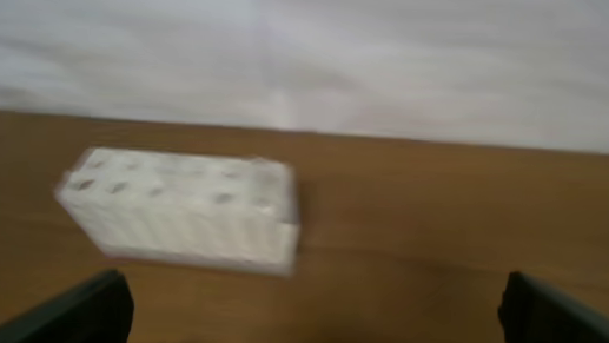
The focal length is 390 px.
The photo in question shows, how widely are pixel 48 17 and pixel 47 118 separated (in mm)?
153

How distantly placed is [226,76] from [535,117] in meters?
0.344

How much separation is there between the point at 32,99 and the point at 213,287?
393mm

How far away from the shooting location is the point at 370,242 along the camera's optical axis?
1.199ft

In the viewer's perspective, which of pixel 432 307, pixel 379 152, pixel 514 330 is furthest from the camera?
pixel 379 152

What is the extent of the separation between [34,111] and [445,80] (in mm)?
538

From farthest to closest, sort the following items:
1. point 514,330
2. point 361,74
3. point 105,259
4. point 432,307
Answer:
point 361,74, point 105,259, point 432,307, point 514,330

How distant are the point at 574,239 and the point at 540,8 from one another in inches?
8.46

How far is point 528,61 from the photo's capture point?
36.6cm

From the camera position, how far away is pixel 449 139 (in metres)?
0.451

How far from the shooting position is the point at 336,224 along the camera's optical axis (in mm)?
382

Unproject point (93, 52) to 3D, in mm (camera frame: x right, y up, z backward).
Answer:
(-243, 137, -450)

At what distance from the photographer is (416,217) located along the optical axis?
15.03 inches

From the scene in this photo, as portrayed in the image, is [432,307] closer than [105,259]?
Yes

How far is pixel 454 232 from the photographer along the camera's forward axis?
0.367 meters

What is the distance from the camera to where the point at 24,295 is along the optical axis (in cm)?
34.8

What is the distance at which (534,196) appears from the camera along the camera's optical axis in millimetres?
390

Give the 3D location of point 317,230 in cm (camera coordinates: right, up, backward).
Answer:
(1.3, -5.8, -37.7)

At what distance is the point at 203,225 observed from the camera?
0.325 metres

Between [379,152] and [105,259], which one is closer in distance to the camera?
[105,259]

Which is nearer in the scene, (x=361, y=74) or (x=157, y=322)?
(x=157, y=322)

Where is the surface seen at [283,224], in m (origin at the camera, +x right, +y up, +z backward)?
(-0.016, -0.042, -0.304)

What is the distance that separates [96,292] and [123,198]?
251mm
